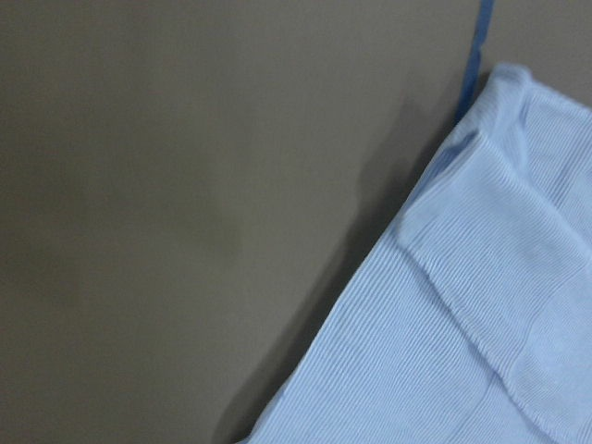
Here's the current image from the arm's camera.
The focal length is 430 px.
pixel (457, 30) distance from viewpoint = 25.0 centimetres.
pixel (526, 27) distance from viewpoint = 26.6 centimetres.
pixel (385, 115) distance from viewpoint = 24.2 centimetres.
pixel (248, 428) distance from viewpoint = 24.4 centimetres.
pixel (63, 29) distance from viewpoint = 18.5 centimetres.
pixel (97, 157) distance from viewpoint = 19.7 centimetres.
